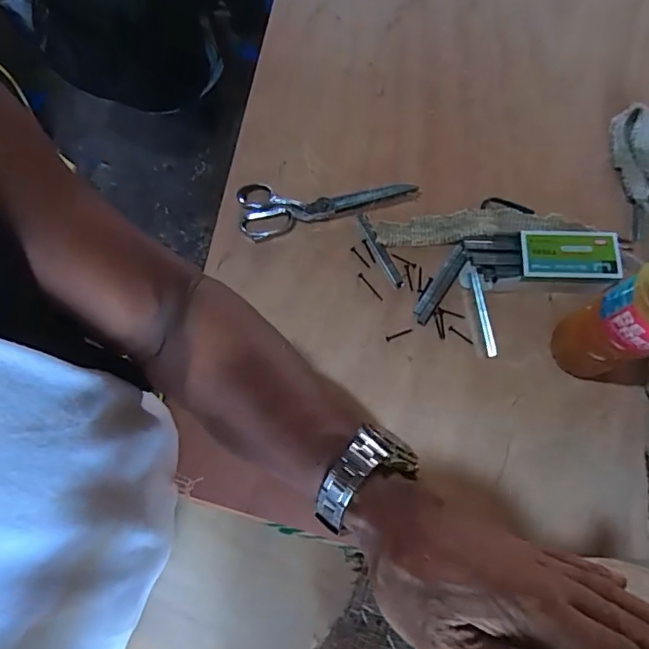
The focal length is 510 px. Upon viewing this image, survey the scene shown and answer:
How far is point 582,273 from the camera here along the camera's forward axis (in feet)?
1.981

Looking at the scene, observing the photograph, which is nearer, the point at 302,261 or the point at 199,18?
the point at 302,261

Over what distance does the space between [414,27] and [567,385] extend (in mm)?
619

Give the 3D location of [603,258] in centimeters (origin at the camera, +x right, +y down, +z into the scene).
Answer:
(33.6, -8.0, 60.5)

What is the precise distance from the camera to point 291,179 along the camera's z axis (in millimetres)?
751

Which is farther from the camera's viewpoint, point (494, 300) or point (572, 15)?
point (572, 15)

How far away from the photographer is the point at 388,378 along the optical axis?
2.123 feet

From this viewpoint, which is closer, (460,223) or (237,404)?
(237,404)

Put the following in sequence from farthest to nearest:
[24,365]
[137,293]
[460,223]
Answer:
[460,223] > [137,293] > [24,365]

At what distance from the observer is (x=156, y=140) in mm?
1466

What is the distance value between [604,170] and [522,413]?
1.210 ft

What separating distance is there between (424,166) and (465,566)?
2.049 ft

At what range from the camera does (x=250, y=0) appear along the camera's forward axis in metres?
1.159

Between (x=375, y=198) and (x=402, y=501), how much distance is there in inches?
18.97

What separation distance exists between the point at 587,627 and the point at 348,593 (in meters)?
0.152

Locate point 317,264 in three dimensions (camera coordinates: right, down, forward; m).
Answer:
(-0.009, -0.082, 0.679)

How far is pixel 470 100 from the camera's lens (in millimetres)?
738

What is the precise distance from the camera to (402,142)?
0.754 metres

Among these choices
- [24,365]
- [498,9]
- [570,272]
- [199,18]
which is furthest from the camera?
[199,18]

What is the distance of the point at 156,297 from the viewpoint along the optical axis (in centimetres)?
32.2

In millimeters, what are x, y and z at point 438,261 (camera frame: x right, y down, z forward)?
(152, -85, 671)

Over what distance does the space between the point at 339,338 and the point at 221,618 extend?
0.336m

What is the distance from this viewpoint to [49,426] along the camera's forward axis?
0.251 m
